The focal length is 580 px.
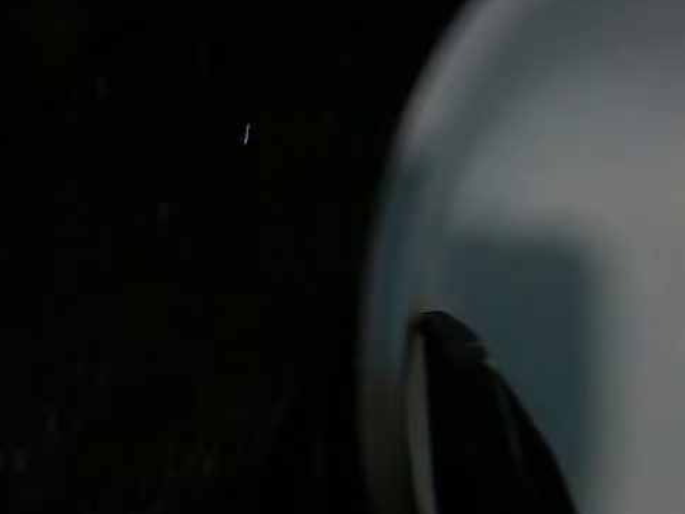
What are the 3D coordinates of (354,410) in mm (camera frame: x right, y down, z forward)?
(2, 21, 79)

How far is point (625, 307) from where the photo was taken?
12.2 cm

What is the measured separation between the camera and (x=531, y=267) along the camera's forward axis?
11.7 centimetres

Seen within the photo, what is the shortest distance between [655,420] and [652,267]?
0.107 feet

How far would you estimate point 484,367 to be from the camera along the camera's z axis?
78mm

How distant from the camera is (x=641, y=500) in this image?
0.117 meters

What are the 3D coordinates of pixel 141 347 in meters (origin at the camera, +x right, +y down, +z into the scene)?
(-0.053, 0.024, 0.154)

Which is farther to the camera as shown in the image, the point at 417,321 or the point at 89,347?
the point at 89,347

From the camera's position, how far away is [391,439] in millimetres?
82

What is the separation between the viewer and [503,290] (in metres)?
0.115

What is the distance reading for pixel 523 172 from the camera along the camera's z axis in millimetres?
112

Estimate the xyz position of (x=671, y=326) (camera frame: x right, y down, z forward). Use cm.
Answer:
(7.1, 1.5, 12.3)

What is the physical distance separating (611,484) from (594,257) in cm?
4.7

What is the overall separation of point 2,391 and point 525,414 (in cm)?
13.2

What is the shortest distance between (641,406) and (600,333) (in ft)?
0.060

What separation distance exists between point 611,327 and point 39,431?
137 mm

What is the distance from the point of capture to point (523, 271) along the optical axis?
0.116m

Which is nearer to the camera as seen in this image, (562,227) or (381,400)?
(381,400)

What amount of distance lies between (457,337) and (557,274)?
1.75 inches

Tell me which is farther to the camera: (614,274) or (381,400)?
(614,274)

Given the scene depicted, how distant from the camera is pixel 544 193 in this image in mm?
116
